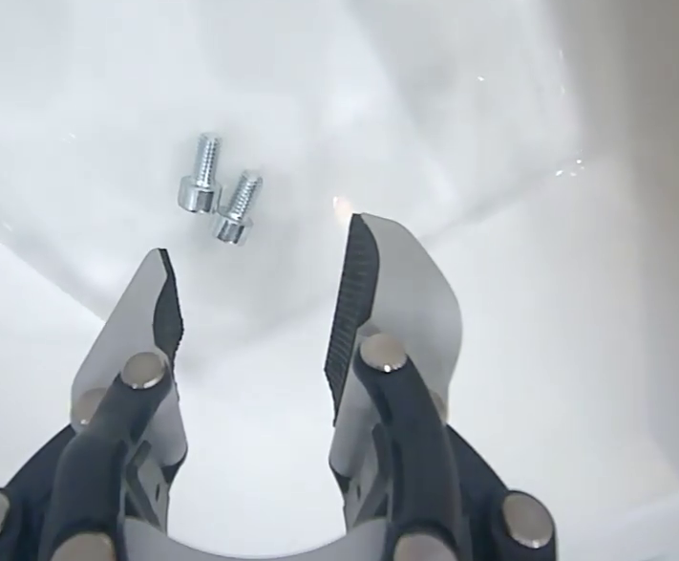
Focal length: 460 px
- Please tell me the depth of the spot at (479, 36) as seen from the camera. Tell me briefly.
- From the viewpoint of this photo, the spot at (479, 36) is 13.0cm away.
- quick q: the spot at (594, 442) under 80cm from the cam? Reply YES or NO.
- YES
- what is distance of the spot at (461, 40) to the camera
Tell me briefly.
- From where the picture was taken, the spot at (461, 40) is about 13.0cm away.
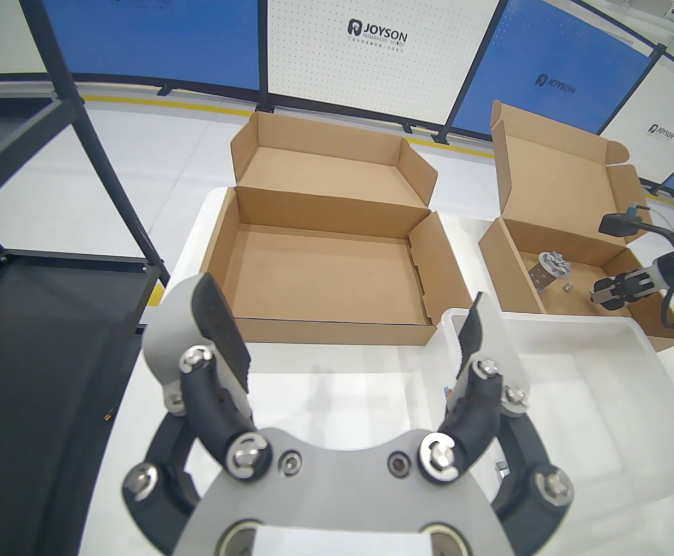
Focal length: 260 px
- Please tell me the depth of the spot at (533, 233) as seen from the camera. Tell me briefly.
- From the viewpoint of this photo, the spot at (533, 233) is 49.2cm away.
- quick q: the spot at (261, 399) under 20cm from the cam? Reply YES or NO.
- NO
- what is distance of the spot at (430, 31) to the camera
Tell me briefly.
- From where the picture was taken, the spot at (430, 31) is about 150.8cm away.
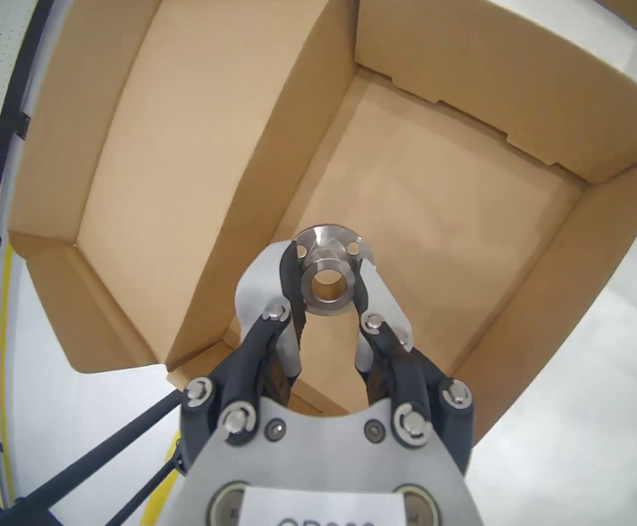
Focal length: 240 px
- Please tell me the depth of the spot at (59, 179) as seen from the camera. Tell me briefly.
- From the viewpoint of this photo, the spot at (59, 179) is 22.9cm away.
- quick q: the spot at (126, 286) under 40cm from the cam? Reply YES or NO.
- YES
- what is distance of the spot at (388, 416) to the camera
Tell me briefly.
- From where the picture was taken, the spot at (388, 416) is about 6.3cm away.
